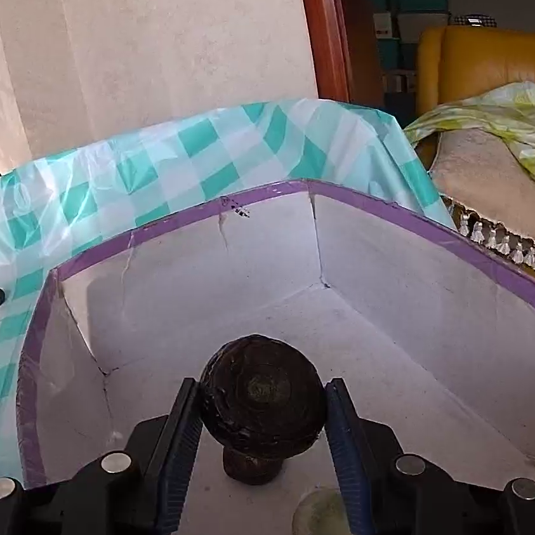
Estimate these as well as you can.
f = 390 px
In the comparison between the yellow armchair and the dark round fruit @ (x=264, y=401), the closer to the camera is the dark round fruit.
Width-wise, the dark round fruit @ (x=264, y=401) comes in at 36 mm.
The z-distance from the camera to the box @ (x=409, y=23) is 2979 mm.
